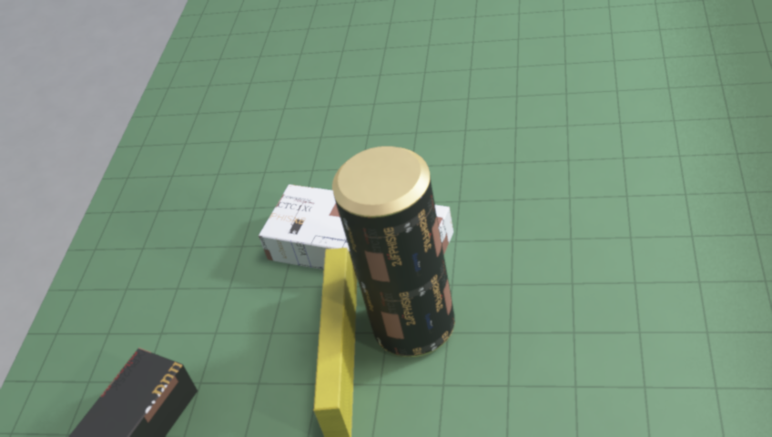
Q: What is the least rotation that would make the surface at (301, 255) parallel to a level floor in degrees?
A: 90
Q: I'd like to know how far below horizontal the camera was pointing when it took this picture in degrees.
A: 45
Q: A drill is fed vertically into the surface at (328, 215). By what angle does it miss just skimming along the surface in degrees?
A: 90
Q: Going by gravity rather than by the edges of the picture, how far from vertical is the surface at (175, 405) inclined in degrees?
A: 0
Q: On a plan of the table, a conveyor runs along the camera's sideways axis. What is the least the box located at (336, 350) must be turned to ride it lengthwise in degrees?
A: 90
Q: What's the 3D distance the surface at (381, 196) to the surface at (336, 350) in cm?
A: 11
